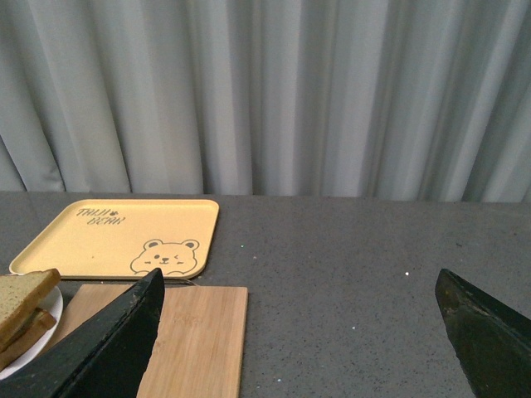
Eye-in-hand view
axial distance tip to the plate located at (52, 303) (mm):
226
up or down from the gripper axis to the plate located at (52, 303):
down
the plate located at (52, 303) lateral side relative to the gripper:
left
